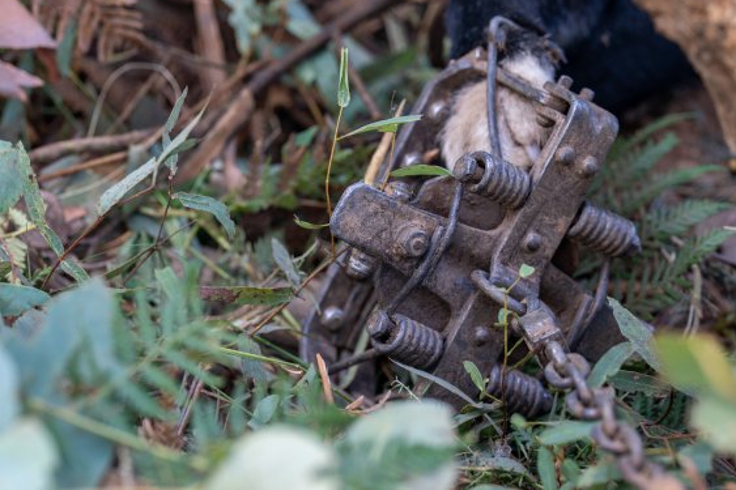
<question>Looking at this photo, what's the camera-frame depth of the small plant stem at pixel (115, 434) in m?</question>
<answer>0.504 meters</answer>
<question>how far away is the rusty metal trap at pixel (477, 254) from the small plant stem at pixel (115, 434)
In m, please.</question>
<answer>0.231 meters</answer>
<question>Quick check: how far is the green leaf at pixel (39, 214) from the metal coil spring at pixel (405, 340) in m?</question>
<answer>0.184 meters</answer>
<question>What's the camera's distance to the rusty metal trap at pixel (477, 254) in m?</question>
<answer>0.681 meters</answer>
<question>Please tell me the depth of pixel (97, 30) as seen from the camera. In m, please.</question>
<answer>0.966 meters</answer>
